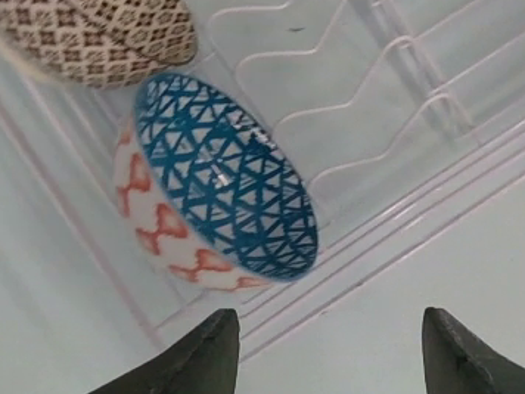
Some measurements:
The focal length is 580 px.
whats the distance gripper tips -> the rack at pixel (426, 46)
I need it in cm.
25.1
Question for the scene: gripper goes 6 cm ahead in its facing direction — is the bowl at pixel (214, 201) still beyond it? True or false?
True.
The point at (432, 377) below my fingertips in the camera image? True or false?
True.
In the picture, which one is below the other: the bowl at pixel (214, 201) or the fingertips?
The fingertips.
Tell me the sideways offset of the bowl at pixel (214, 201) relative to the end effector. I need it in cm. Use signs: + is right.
-5.2
